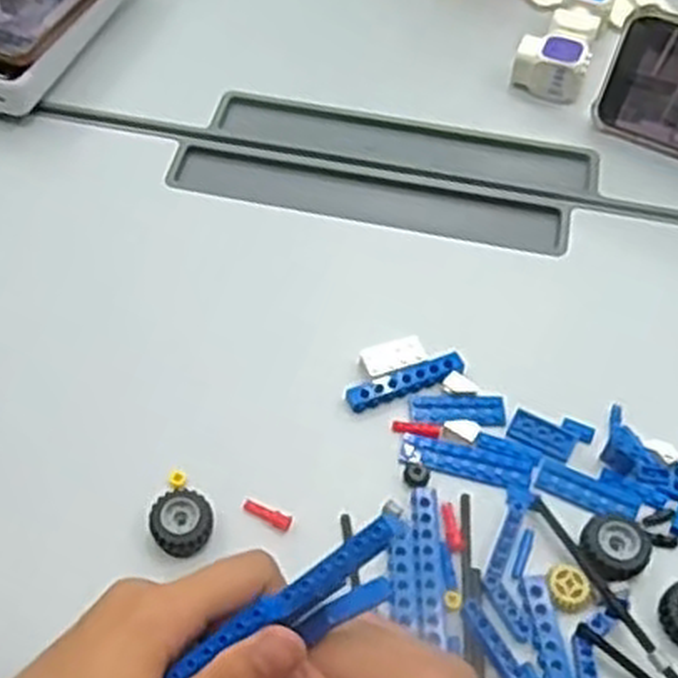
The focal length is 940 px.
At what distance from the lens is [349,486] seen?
464 millimetres

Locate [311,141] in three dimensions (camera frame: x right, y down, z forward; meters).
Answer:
(-0.018, -0.127, 0.603)

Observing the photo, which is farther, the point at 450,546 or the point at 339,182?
the point at 339,182

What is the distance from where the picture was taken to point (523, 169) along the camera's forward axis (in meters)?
0.599

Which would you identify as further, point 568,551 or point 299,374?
point 299,374

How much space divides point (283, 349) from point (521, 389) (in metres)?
0.127

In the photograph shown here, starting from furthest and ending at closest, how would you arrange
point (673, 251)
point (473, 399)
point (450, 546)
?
point (673, 251), point (473, 399), point (450, 546)

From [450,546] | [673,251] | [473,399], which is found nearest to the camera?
[450,546]

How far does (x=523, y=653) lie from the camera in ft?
1.378

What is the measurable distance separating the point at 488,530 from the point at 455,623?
4.8 cm

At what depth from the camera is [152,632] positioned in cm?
32.0

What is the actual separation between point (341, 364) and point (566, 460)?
4.78 inches

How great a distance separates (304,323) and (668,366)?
0.192 metres

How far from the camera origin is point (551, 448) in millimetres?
482

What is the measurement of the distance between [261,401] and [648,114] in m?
0.300

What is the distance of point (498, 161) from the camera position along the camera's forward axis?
23.73 inches

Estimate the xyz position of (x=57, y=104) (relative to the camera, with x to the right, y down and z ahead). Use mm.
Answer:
(-186, -156, 606)

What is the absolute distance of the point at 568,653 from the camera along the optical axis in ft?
1.378

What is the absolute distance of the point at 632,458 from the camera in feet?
1.576

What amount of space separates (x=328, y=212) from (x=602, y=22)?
233mm

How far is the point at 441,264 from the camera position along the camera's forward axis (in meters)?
0.543

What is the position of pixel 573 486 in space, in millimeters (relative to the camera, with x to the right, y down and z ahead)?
(111, 70, 470)

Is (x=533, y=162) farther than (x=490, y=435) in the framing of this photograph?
Yes
